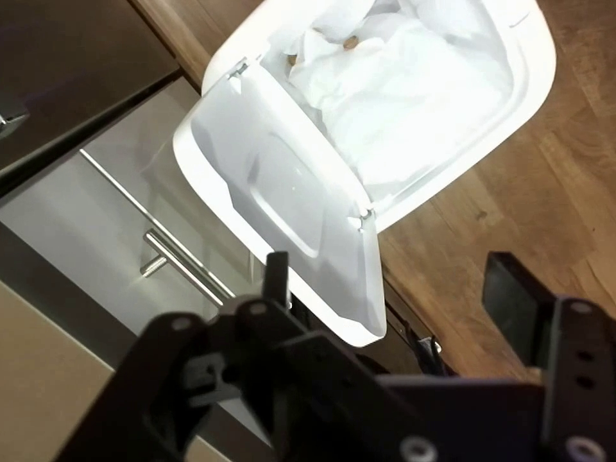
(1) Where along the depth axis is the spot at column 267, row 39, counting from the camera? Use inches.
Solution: 21.2 in
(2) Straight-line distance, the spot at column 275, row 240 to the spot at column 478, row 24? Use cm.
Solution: 38.2 cm
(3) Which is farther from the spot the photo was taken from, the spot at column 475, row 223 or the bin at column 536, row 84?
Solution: the spot at column 475, row 223
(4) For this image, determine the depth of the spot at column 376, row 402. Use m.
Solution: 0.081 m
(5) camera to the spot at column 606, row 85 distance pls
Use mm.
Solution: 1201 mm
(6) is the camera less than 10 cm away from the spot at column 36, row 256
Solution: no
